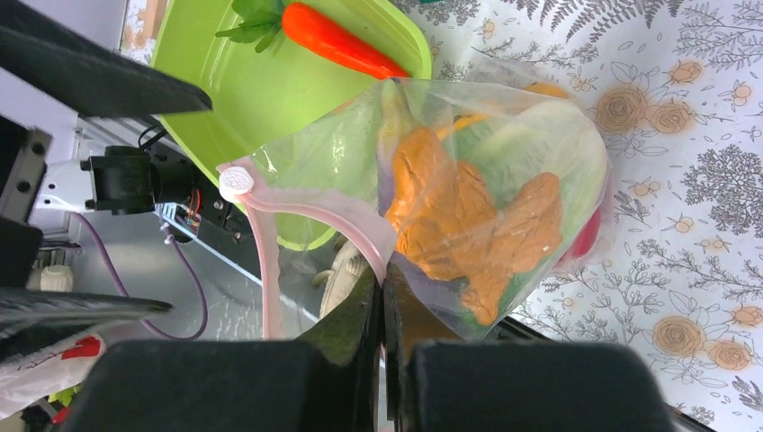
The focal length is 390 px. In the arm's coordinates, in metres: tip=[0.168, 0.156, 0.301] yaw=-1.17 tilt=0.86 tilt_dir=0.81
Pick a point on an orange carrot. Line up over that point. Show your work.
Orange carrot: pixel (346, 46)
Going straight down, the gripper lands at: (429, 246)
Error right in the image ≈ -0.170 m
Error up in the image ≈ 0.183 m
Image right, in the arm's axes = (cos(yaw), sin(yaw)) = (cos(-1.17), sin(-1.17)) = (0.390, -0.921)
Image up, in the arm's axes = (-sin(yaw), cos(yaw)) = (0.921, 0.390)
Move = error right · image right + error up · image up = -0.170 · (0.390, -0.921) + 0.183 · (0.921, 0.390) = (0.102, 0.228) m
Goal = tip + move = (0.168, 0.156) + (0.102, 0.228) = (0.270, 0.384) m
Distance to move = √(0.102² + 0.228²) = 0.250 m
Lined up to begin with (within 0.02 m)? 0.250 ≥ 0.02, so no
